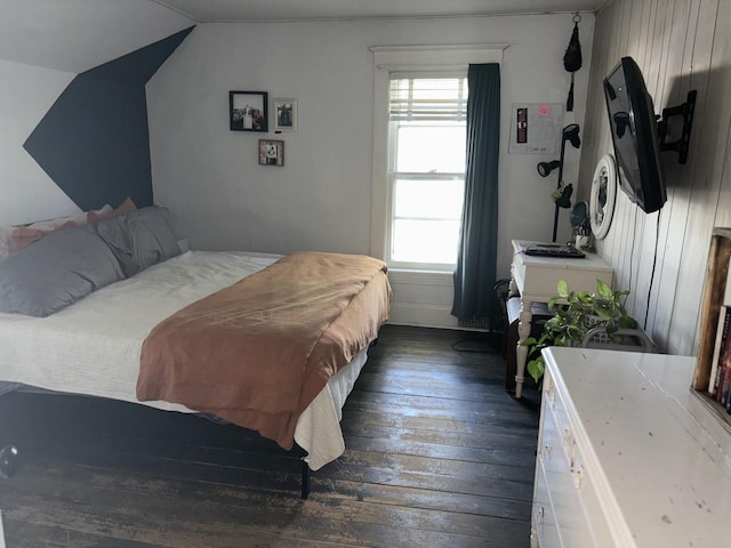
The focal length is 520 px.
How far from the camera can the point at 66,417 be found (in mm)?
2512

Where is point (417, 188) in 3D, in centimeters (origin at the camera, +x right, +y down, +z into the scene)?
(42, -69, 424)

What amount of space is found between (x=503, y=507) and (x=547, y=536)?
2.13ft

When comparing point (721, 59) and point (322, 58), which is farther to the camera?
point (322, 58)

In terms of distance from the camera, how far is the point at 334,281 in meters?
3.10

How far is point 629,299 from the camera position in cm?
254

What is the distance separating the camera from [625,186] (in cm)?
231

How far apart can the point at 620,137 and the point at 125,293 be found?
2.54m

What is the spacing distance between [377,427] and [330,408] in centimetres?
67

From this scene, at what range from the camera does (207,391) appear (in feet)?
7.09

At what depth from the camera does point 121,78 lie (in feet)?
13.2

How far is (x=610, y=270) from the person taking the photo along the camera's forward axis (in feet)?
8.89

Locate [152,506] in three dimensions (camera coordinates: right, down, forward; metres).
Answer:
(-0.87, 0.95, 2.12)

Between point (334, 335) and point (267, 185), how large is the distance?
240 cm

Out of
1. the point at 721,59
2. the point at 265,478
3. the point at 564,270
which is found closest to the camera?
the point at 721,59

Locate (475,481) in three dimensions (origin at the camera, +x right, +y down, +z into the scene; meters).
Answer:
(0.49, 0.92, 2.30)

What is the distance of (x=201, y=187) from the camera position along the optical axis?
14.8 feet

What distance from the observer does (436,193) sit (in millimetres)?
4219

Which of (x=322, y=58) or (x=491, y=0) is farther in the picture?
(x=322, y=58)

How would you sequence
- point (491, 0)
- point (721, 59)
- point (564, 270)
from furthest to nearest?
point (491, 0)
point (564, 270)
point (721, 59)

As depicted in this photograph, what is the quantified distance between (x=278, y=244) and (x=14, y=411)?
7.79ft

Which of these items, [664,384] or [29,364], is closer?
[664,384]

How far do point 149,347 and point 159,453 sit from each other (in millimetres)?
594
